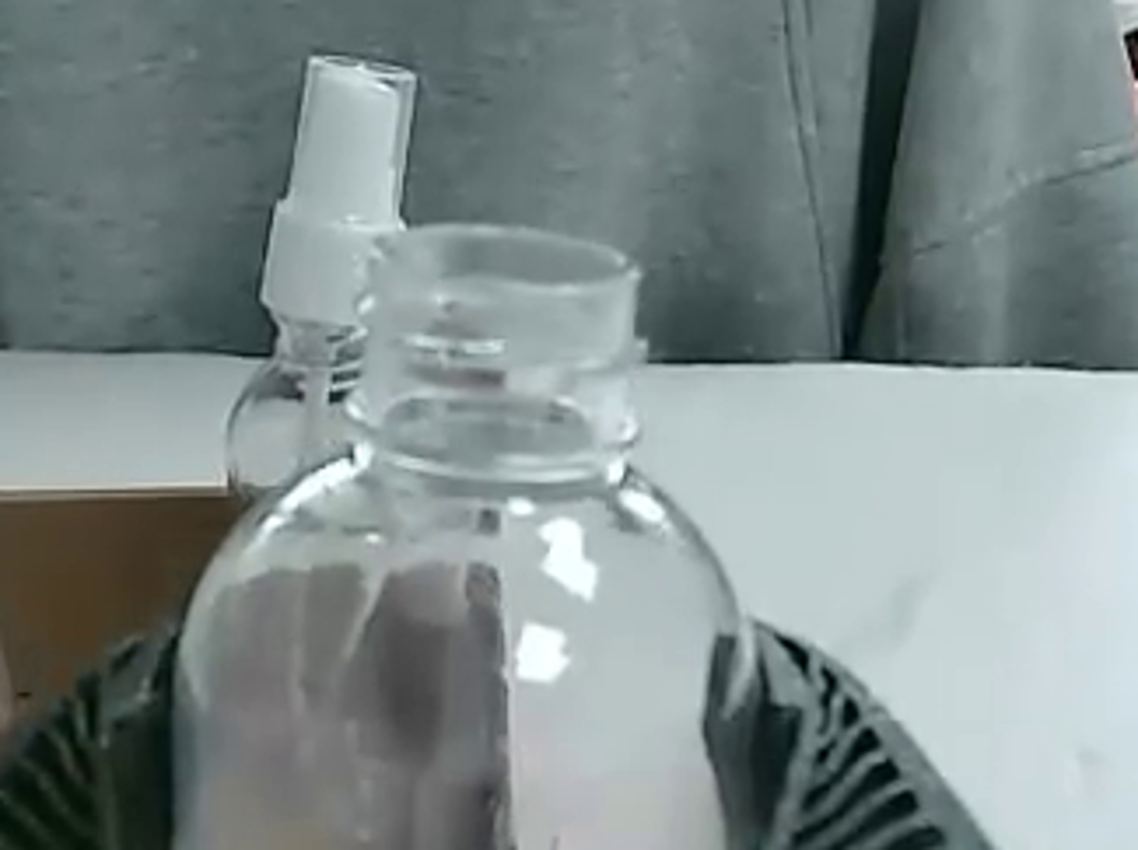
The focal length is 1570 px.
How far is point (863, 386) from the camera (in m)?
0.49
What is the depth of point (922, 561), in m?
0.41
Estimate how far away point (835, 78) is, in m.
0.49
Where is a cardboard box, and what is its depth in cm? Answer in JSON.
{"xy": [85, 571], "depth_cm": 33.5}
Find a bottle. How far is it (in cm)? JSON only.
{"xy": [460, 659], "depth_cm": 12.0}
